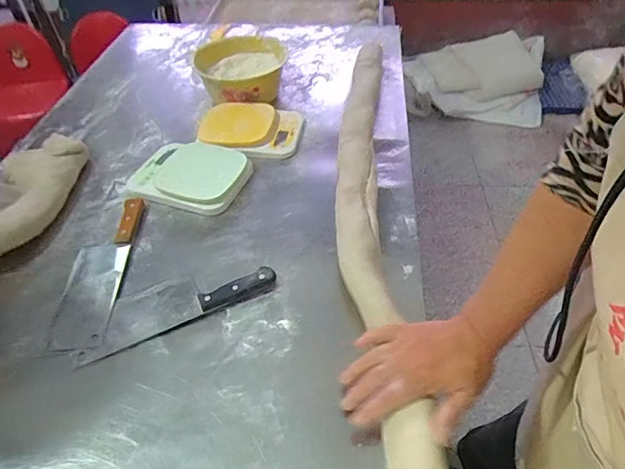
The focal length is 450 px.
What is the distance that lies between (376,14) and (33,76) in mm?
1895

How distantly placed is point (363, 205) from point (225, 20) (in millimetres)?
1231

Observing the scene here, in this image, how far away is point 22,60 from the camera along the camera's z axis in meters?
2.213

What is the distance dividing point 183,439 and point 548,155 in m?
2.050

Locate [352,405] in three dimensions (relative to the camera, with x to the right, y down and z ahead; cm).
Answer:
(4.5, 19.1, 50.3)

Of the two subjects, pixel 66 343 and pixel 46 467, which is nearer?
pixel 46 467

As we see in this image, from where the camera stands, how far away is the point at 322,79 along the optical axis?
1.069 metres

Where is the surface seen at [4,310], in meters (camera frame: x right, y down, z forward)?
(-0.447, 0.110, 0.651)

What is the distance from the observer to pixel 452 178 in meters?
1.961

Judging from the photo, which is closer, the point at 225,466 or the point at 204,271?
the point at 225,466

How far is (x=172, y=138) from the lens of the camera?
2.996 feet

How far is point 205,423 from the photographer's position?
1.703 feet

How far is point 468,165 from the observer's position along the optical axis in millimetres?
2035

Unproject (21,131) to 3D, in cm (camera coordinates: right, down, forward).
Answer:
(-135.5, -47.8, 209.4)

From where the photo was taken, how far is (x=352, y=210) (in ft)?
2.268

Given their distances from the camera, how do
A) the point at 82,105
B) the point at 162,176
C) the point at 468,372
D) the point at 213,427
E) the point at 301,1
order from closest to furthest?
the point at 468,372
the point at 213,427
the point at 162,176
the point at 82,105
the point at 301,1

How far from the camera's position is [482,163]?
2052 mm

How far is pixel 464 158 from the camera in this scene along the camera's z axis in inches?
81.39

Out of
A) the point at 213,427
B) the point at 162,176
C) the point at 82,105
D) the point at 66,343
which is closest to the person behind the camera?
the point at 213,427

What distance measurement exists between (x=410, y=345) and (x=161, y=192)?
49.9cm

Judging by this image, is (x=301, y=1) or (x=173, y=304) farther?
(x=301, y=1)

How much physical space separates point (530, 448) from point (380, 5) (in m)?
1.382

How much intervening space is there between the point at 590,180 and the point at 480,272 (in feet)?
4.251
